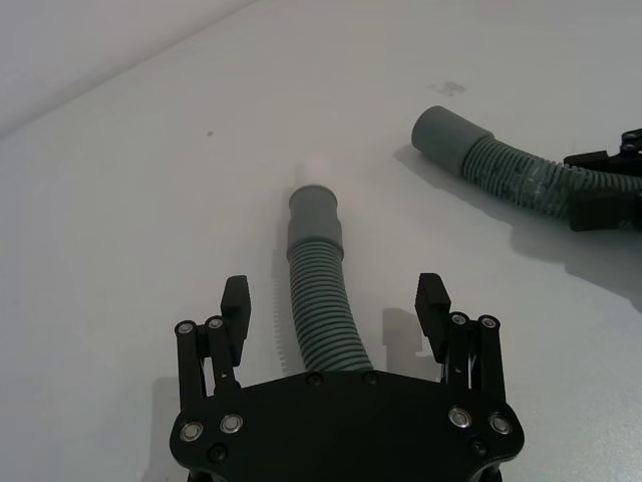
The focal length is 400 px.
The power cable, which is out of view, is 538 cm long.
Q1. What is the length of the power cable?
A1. The power cable is 538 cm long.

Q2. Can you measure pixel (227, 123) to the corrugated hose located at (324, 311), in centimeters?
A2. About 17.7 cm.

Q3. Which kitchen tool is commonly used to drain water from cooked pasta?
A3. A colander is commonly used to drain cooked pasta.

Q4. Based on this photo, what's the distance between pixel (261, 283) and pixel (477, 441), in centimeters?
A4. About 11.6 cm.

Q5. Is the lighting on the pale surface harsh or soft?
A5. Fairly soft and dim

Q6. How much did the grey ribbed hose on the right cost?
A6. The photo can't show what that hose cost.

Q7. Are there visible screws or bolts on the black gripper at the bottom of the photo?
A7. Yes, there are round metal fasteners on the black gripper.

